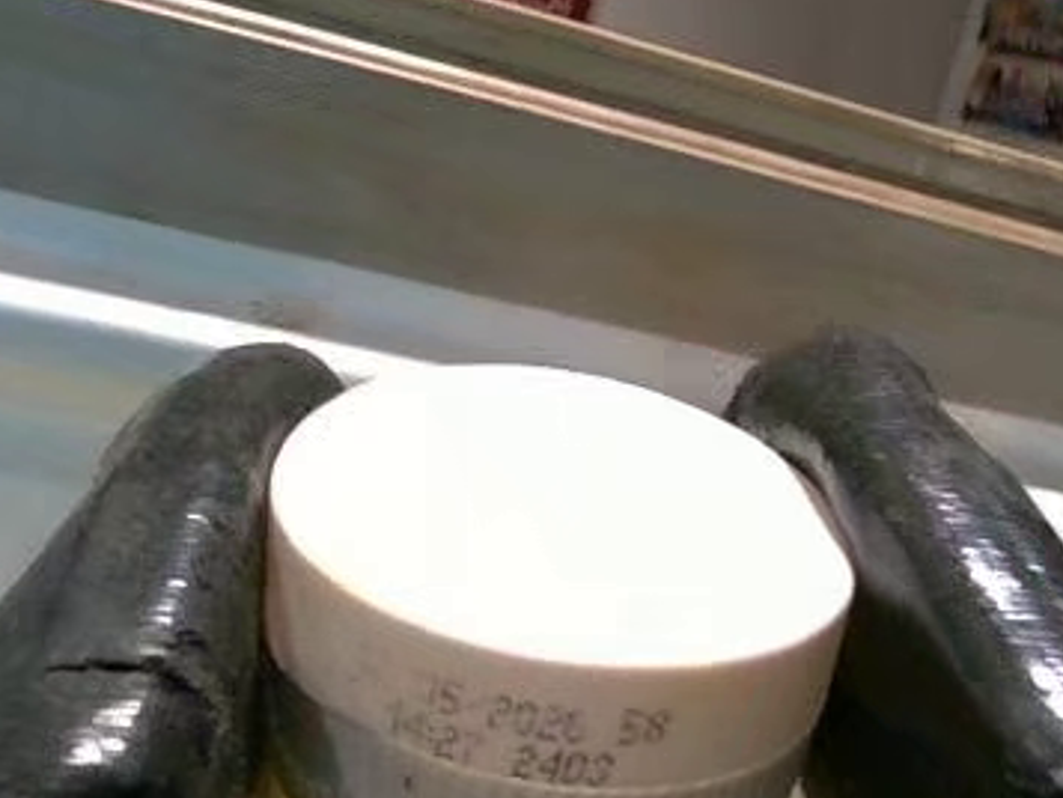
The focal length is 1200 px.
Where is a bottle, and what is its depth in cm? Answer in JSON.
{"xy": [561, 594], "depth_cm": 6.5}
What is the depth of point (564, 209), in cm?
15.4
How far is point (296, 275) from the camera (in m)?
0.15
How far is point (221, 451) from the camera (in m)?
0.08
